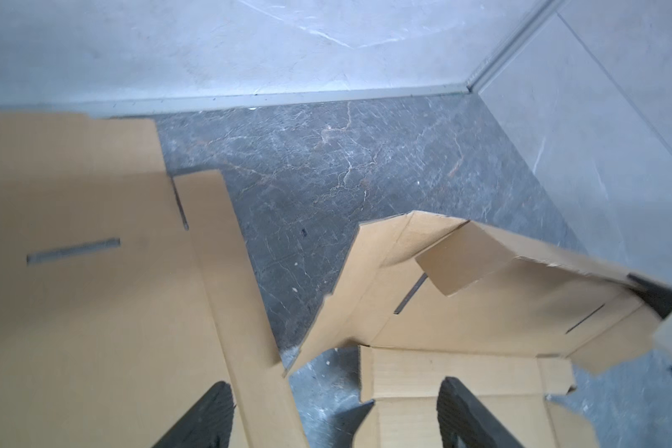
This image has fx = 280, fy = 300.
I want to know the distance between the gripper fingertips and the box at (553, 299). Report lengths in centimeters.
30.0 centimeters

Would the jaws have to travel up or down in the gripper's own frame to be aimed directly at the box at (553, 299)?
down

